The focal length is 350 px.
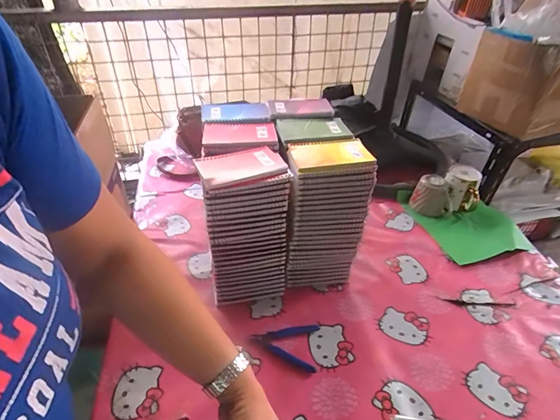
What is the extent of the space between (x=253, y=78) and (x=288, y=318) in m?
0.798

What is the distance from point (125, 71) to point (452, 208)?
1.002m

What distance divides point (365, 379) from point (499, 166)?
67.0 cm

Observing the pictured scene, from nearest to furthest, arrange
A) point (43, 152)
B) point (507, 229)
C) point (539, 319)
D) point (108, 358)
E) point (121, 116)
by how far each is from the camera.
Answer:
1. point (43, 152)
2. point (108, 358)
3. point (539, 319)
4. point (507, 229)
5. point (121, 116)

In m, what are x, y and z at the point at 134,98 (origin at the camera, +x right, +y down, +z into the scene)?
(-0.457, -0.349, 1.084)

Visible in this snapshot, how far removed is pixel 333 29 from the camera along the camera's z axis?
111.2 cm

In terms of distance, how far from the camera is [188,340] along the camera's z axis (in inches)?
15.22

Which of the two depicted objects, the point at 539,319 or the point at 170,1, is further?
the point at 170,1

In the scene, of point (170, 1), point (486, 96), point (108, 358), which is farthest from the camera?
point (170, 1)

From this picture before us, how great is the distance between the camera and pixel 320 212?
1.979 feet

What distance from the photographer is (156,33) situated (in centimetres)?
98.9

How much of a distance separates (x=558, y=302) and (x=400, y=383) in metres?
0.387

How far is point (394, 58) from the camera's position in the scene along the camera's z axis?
945 mm

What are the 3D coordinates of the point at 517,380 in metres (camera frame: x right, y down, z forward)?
(0.381, 0.273, 0.570)

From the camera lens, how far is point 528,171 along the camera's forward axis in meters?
1.117

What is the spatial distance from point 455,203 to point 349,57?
1.976 feet

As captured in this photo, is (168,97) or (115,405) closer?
(115,405)

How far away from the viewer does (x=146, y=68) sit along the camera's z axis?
1044 mm

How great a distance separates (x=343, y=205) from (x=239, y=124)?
25.4 centimetres

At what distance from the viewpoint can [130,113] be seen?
1106 mm

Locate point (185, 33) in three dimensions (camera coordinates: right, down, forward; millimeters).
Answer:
(-274, -513, 1008)

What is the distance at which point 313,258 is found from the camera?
66.9cm

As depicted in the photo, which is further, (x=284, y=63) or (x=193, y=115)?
(x=284, y=63)
